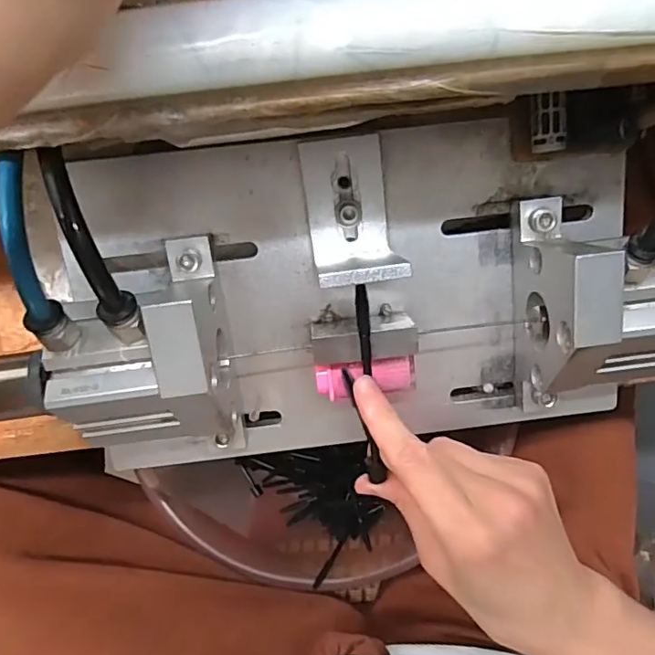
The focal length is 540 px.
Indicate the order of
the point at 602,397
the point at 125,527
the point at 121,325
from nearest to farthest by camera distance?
the point at 121,325, the point at 602,397, the point at 125,527

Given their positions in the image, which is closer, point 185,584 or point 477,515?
point 477,515

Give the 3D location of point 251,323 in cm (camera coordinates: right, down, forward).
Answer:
(-3.9, -0.1, 27.9)

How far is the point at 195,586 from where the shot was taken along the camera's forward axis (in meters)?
0.429

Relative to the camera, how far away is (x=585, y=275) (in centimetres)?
21.0

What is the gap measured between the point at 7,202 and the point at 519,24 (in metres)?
0.177

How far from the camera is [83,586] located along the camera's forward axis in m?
0.396

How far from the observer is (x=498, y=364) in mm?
289

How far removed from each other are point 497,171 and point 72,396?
8.49 inches

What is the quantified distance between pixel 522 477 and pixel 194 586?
1.012 ft

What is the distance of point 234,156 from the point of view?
0.848ft

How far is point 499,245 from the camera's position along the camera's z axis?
0.273 meters

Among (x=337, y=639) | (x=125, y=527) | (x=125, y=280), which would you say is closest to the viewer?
(x=125, y=280)

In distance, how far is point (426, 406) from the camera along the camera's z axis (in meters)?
0.291

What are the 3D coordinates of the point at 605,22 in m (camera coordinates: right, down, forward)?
(0.084, -0.092, 0.166)

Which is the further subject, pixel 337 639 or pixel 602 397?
pixel 337 639

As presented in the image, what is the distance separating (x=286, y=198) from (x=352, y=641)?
0.290 meters

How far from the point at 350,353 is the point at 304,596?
291mm

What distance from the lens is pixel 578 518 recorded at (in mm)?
438

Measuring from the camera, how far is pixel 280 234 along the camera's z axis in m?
0.268

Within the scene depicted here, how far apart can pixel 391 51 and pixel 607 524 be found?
414 mm

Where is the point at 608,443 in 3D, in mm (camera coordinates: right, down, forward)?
(237, 99, 450)

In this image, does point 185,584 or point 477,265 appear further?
point 185,584
